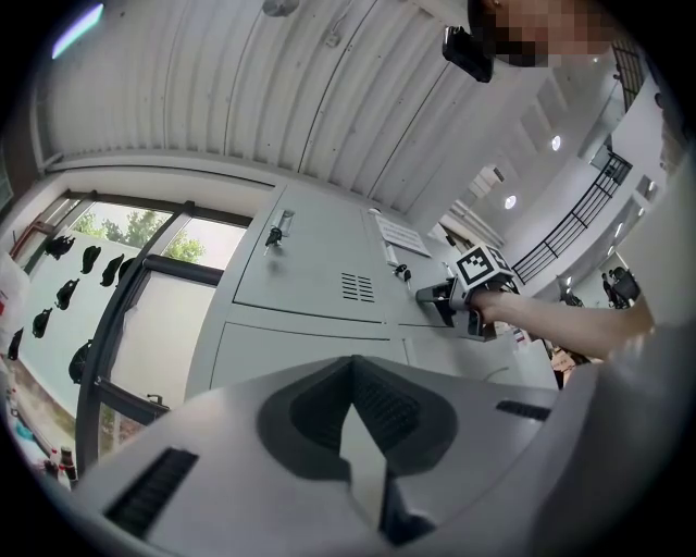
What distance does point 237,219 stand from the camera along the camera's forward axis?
4.083 ft

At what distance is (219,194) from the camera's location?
106.3 cm

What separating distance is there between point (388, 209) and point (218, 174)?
1.66m

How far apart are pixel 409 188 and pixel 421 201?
18.8cm

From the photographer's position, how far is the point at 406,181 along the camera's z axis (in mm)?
1470

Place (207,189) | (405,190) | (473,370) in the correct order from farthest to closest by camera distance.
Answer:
1. (405,190)
2. (207,189)
3. (473,370)

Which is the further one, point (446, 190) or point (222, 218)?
point (446, 190)

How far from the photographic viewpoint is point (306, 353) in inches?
8.22

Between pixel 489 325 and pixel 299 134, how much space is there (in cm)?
166.0

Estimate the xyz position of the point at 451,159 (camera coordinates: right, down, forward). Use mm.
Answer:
(967, -1125, 1194)

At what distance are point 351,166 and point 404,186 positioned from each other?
0.57m

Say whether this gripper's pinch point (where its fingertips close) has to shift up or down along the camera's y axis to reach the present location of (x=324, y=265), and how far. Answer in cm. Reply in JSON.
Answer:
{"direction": "up", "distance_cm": 7.9}

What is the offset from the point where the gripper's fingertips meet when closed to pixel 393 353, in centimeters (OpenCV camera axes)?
(6.8, 7.5, 15.4)

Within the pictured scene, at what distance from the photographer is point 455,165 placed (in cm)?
119.0

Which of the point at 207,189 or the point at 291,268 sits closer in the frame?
the point at 291,268

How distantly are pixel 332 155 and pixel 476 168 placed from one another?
131.9cm

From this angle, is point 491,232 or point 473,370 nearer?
point 473,370

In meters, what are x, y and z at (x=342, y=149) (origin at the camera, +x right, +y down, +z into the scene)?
(-0.061, -1.125, 1.213)

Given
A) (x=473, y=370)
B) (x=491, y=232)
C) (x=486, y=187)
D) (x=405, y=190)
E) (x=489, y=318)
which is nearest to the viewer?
(x=489, y=318)

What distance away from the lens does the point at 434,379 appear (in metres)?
0.07

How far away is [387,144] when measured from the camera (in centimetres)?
118.6

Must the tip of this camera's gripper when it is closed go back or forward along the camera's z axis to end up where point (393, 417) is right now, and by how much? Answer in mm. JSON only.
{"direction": "back", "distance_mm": 44}

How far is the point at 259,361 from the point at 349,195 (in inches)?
61.77

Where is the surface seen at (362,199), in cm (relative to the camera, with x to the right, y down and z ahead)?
(13.5, -78.3, 152.9)

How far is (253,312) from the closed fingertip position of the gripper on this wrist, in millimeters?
174

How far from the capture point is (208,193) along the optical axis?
40.55 inches

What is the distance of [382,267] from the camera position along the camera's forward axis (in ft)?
1.31
